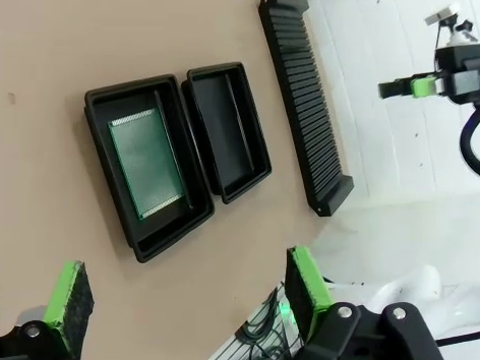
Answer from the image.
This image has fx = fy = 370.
Query: how long is the green BCB near (145, 163) actually, not in the image
(in inches)
Result: 4.6
Query: How far into the scene is the ribbed rack near (306, 100), counting from the camera? (in inches)
Result: 29.7
Query: How far is the green BCB near (145, 163) from me, looking through this camera? (in inches)
Result: 17.1
